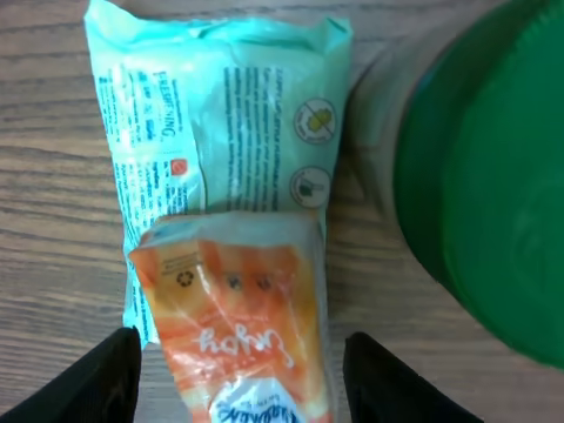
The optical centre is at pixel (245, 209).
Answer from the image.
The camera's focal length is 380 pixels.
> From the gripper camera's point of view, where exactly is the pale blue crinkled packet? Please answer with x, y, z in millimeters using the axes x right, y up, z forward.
-7, 34, 109
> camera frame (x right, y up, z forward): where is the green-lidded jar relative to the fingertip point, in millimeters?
34, 46, -41
